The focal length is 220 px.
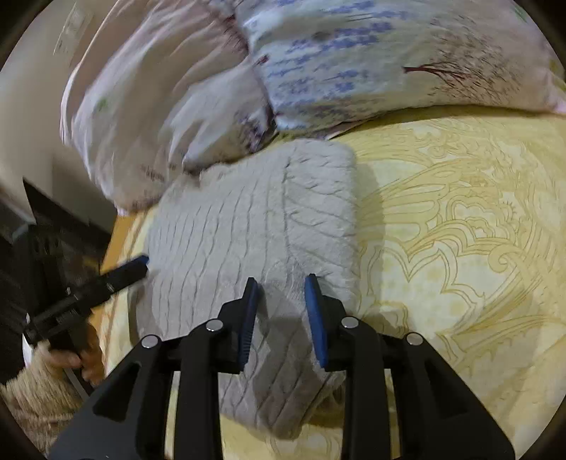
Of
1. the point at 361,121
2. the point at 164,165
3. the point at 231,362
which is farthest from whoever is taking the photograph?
the point at 164,165

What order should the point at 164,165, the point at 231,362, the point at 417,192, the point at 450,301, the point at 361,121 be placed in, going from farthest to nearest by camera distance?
the point at 164,165, the point at 361,121, the point at 417,192, the point at 450,301, the point at 231,362

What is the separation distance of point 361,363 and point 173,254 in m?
0.181

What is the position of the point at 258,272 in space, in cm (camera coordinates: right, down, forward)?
(-1.5, 2.4, 13.1)

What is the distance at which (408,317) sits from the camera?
0.106 m

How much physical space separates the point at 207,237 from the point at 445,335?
18.2 cm

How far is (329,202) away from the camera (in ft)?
0.429

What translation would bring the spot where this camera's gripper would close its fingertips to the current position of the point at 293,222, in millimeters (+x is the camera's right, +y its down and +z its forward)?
(6, -43, 6)

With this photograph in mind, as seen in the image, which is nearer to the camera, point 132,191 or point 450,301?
point 450,301

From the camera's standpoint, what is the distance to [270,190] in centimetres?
15.5

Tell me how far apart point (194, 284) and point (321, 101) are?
19.4 centimetres

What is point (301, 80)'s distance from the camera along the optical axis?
0.164 metres

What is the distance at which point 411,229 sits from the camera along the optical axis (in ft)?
0.405

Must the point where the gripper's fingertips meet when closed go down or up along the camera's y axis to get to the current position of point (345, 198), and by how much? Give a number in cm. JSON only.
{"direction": "up", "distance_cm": 5.7}

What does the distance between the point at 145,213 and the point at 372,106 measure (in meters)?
0.471

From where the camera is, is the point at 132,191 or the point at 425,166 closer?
the point at 425,166

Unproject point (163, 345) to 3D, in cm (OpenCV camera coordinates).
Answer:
(-4.5, 4.2, 6.5)

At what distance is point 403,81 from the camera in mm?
130

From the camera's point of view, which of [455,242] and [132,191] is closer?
[455,242]

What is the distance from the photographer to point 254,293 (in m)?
0.108

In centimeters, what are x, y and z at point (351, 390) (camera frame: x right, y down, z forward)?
(2.0, 4.7, 5.0)

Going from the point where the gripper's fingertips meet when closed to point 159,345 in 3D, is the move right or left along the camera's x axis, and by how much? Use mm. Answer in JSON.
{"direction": "left", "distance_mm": 46}

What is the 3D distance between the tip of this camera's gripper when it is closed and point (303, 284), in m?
0.018

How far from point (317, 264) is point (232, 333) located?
0.202 feet

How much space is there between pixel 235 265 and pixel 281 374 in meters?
0.076

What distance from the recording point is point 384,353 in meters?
0.066

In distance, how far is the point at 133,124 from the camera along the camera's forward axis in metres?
0.214
